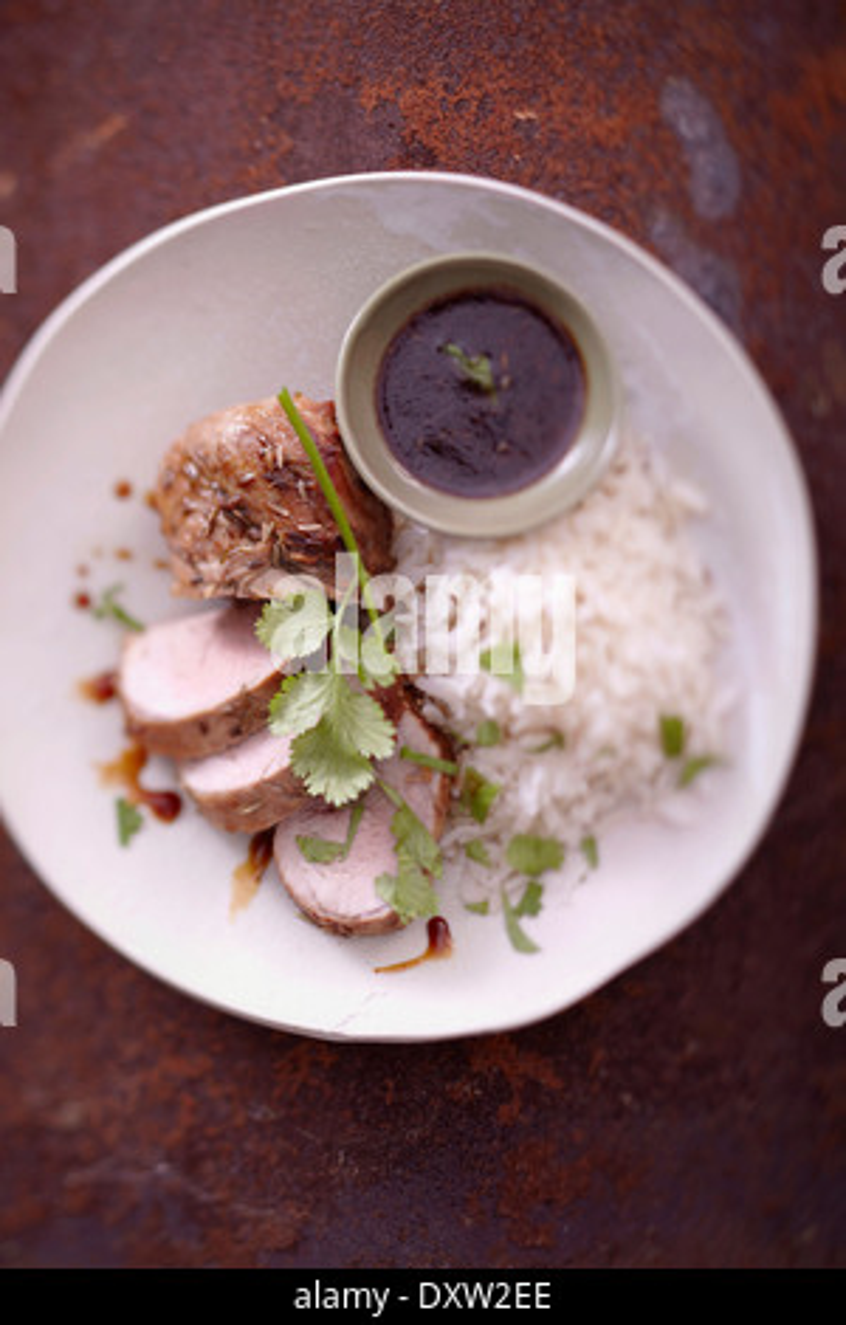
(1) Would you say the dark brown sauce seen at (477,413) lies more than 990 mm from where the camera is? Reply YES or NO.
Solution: NO
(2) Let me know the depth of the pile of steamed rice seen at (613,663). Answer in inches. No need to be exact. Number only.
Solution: 20
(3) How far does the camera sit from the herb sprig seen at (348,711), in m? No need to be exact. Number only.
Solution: 0.47
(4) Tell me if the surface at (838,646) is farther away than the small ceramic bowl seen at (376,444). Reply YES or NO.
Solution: YES
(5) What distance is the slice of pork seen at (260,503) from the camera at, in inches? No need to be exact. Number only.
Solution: 19
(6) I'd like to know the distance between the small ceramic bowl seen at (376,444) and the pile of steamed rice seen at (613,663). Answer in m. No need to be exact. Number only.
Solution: 0.11
